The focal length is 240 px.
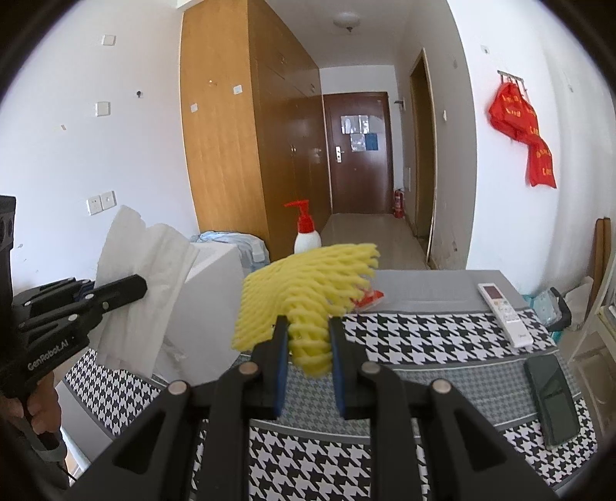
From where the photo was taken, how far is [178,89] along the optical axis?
116.6 centimetres

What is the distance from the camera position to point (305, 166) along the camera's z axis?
2.358m

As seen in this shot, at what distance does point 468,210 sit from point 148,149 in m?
1.966

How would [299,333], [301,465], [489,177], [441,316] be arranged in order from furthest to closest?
[489,177] > [441,316] > [301,465] > [299,333]

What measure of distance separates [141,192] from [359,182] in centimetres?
321.5

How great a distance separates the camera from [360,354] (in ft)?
0.298

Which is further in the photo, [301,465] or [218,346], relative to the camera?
[218,346]

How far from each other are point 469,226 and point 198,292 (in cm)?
141.0

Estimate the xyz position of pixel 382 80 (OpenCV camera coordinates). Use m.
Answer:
(1.159, -2.851, 2.759)

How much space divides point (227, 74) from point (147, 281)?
159.9 cm

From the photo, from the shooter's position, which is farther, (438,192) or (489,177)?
(438,192)

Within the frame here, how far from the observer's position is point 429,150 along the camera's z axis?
2180 mm

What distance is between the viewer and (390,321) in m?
0.380

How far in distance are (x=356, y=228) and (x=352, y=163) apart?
3.789 feet

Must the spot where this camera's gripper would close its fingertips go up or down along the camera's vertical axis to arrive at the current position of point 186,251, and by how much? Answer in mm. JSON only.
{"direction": "up", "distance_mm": 46}

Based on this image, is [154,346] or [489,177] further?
[489,177]

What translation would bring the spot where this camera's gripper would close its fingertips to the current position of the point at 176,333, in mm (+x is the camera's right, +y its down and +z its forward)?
(-146, 42, 94)

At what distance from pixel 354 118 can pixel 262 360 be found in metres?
3.901

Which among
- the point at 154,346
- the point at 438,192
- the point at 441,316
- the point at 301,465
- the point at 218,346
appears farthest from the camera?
the point at 438,192

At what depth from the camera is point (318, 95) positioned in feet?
9.430

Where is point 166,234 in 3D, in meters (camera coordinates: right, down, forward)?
(-0.114, -0.023, 0.165)

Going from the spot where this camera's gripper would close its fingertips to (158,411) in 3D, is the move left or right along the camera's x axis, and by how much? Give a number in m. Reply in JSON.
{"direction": "left", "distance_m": 0.049}

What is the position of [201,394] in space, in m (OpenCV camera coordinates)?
(-0.038, 0.047, 0.069)

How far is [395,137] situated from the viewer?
3140 millimetres

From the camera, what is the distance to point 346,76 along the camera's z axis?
2.862 m

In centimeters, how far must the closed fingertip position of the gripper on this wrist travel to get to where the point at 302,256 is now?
4.5

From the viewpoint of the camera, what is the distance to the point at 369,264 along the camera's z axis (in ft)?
0.436
